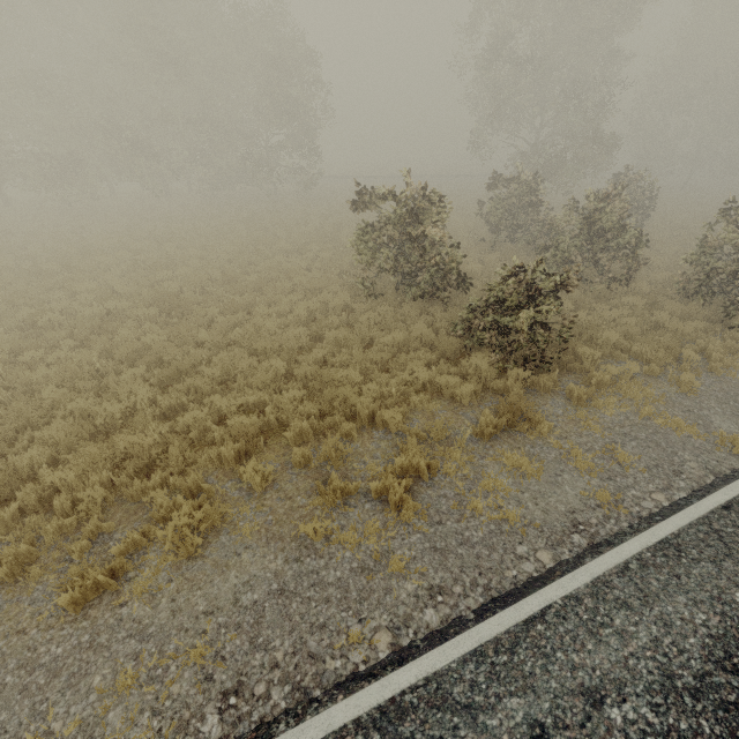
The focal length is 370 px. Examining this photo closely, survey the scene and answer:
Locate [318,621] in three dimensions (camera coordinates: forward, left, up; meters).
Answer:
(4.16, 0.58, -2.84)

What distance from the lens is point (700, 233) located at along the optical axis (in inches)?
829

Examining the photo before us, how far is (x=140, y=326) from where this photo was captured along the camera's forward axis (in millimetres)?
10648

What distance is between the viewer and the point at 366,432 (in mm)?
6949

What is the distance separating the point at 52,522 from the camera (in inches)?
196

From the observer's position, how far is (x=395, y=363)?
28.0 ft

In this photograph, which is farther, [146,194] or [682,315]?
[146,194]

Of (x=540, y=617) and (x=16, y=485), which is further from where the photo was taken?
(x=16, y=485)

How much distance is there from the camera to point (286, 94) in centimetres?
2519

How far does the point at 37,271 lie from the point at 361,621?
17.1 metres

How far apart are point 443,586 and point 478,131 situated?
3217cm

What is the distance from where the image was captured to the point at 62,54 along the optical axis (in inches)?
891

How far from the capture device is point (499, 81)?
970 inches

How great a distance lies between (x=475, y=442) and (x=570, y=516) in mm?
1835

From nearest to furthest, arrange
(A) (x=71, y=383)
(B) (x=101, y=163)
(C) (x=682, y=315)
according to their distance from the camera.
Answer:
1. (A) (x=71, y=383)
2. (C) (x=682, y=315)
3. (B) (x=101, y=163)

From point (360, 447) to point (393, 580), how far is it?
2375 millimetres

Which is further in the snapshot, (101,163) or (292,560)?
(101,163)

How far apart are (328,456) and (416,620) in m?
2.62

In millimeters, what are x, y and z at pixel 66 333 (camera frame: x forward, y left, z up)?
(9805, 8043, 965)

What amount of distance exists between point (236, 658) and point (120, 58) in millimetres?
33247

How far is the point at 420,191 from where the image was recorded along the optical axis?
34.6ft

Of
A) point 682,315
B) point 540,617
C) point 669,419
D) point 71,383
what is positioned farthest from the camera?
point 682,315

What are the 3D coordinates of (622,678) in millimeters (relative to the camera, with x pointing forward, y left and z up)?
(3582, -2457, -2994)
